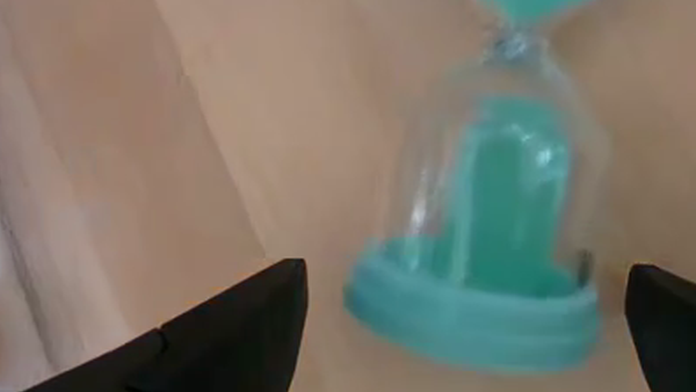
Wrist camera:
Operator: Tell me the distance from the camera to the teal sand timer at pixel 503,199. Report lengths in cm. Round it. Write numbers in words.
Robot: ten centimetres
Operator: Need to know the nearer one: the spot at pixel 354,62 or the spot at pixel 74,48.
Robot: the spot at pixel 354,62
Operator: How far back from the lens is the spot at pixel 540,377? Report lengths in cm. Round it. Write numbers in words.
Robot: eleven centimetres
Operator: From this vantage point, how far off is the spot at pixel 113,215? Report lengths in cm. Round it. Write numbers in words.
Robot: sixteen centimetres
